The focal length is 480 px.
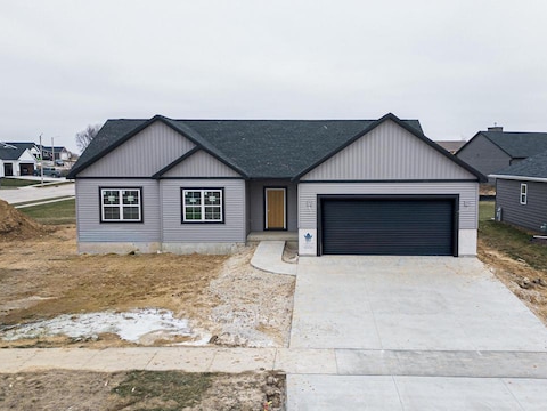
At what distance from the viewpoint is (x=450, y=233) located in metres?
16.3

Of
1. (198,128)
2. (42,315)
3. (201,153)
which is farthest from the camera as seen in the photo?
(198,128)

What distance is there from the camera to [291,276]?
1414cm

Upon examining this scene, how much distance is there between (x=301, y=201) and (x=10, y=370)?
1028cm

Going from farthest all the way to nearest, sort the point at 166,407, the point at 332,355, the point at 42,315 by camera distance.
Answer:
the point at 42,315 > the point at 332,355 > the point at 166,407

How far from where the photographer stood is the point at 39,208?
35405 millimetres

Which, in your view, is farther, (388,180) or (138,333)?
(388,180)

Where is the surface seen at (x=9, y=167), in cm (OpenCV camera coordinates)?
(-4100, -597, 7772)

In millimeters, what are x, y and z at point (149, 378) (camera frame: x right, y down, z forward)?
(-1990, 2795, 7894)

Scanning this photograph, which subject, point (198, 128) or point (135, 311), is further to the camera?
point (198, 128)

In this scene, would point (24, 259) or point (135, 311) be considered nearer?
point (135, 311)

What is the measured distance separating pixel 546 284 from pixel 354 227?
6242mm

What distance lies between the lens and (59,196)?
44.9 m

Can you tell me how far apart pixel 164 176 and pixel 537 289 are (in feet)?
42.6

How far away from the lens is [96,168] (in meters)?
18.5

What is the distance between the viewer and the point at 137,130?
18.3 metres

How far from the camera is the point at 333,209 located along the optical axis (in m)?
16.7

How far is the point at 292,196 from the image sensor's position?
785 inches

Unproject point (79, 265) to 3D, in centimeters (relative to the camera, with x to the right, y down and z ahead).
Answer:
(-662, 205, 1687)

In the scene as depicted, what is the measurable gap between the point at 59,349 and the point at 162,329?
1.94m

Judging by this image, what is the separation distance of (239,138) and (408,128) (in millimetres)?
8381

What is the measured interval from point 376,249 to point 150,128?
378 inches

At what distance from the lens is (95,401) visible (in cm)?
719
